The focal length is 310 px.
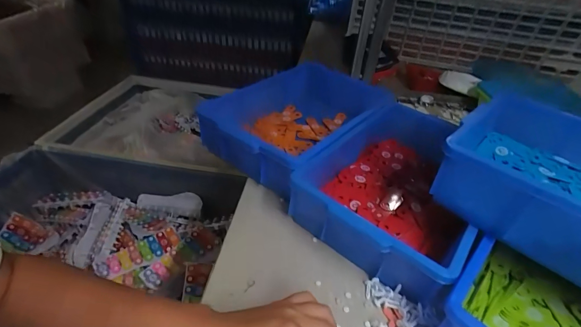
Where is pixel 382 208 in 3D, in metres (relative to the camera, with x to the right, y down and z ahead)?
(0.152, 0.074, 0.520)

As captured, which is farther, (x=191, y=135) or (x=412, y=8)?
(x=191, y=135)

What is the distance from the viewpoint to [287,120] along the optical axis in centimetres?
72.8

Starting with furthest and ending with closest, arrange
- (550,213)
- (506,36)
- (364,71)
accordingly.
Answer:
(506,36), (364,71), (550,213)

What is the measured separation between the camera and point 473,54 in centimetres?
109.9

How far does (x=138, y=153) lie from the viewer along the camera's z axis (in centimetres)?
108.2

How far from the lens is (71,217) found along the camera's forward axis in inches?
41.01

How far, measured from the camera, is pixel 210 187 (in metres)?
1.026

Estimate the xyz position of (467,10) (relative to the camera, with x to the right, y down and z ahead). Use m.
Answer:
(0.585, -0.507, 1.039)

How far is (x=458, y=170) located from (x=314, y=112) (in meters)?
0.439

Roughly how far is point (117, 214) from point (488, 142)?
0.986m

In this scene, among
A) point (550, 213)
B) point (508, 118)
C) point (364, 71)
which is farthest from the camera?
point (364, 71)

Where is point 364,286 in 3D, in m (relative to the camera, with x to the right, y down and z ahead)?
(0.101, 0.168, 0.430)

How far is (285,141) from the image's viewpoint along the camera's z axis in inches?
27.06

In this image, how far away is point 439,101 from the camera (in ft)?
2.934

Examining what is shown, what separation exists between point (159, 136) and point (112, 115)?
257mm

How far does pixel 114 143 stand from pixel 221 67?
0.553m

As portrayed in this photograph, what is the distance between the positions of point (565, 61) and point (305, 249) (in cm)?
114.8

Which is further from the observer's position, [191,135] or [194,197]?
[191,135]

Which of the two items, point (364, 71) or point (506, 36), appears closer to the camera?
point (364, 71)

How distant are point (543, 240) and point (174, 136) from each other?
119.6 cm

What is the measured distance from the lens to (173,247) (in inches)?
36.14

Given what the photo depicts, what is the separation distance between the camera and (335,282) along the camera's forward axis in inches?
17.03
